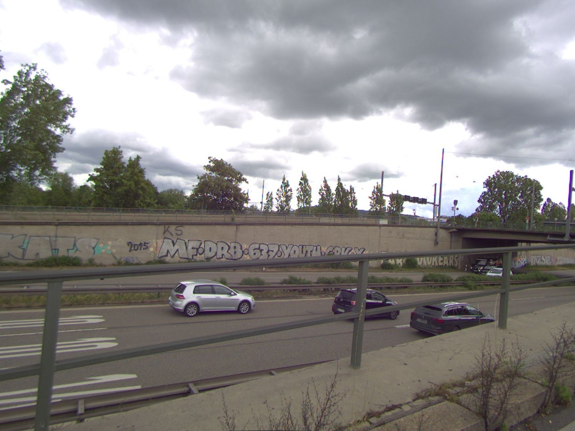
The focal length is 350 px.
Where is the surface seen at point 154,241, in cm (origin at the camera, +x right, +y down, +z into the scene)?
(-1232, 227, 3213)

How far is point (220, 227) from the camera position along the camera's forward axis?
3584 centimetres

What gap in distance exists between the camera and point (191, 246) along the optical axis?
3411cm

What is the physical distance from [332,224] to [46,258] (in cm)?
3024

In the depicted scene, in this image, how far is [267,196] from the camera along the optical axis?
52.4 meters

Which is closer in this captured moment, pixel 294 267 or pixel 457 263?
pixel 294 267

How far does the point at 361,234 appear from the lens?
1871 inches

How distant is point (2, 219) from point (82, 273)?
7991mm

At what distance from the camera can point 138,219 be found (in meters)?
31.2

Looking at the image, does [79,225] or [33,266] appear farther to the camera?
[79,225]

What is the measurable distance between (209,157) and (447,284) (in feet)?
105

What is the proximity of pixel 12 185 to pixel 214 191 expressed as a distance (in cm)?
2151

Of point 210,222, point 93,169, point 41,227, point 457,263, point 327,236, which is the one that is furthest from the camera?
point 457,263

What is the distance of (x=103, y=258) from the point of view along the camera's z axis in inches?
1173

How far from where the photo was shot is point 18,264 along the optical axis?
1012 inches

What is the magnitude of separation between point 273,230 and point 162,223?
1234 cm

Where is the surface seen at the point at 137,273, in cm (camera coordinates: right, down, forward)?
(-1131, 423, 2607)

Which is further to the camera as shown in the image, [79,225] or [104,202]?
[104,202]

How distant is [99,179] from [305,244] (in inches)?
951

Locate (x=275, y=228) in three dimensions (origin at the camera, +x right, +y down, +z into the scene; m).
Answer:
(-1.34, 1.42, 39.63)

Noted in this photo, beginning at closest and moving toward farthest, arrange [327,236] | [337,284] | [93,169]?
[337,284] < [93,169] < [327,236]

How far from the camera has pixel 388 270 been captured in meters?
44.4

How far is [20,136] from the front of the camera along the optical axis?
1431 inches
